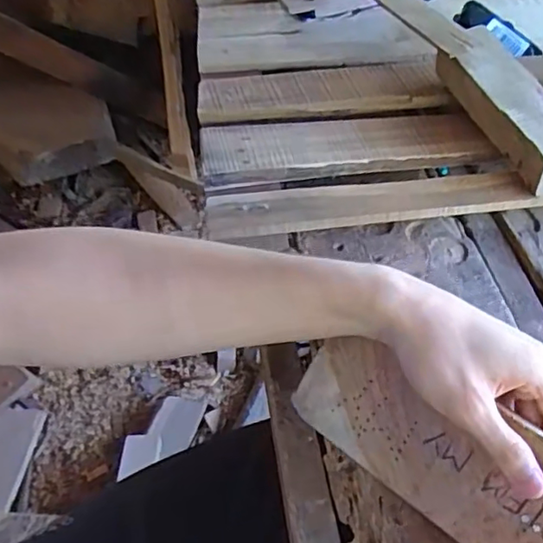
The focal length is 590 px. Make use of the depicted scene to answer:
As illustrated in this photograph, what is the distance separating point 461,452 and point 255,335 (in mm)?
140

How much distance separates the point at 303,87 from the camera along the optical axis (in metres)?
0.600

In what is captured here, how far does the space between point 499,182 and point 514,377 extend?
24.6cm

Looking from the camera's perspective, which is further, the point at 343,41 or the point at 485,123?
the point at 343,41

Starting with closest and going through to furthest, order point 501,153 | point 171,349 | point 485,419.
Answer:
point 485,419 → point 171,349 → point 501,153

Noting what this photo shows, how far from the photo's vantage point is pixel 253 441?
2.015 feet

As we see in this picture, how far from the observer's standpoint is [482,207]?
1.578 feet

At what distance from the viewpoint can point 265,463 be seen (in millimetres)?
589

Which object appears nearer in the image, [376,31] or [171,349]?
[171,349]

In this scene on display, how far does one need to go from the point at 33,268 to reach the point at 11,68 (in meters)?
1.404

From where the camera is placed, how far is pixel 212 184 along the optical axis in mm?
535

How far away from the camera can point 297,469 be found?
407 mm

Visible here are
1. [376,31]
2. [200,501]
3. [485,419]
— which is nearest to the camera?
[485,419]

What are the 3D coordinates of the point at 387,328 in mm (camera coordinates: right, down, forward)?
(67, 32, 321)

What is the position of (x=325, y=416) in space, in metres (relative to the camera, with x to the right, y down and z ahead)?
(0.038, 0.094, 0.373)

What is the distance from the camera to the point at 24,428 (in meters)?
1.220

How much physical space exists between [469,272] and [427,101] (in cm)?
18.9

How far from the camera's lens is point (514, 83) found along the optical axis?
50.5 cm

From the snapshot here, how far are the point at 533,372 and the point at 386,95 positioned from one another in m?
0.359

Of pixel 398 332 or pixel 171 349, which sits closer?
pixel 398 332

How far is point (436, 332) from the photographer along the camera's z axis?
0.308 metres

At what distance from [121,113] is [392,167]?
1.320 metres

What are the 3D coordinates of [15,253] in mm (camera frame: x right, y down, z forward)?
(-136, -9, 369)
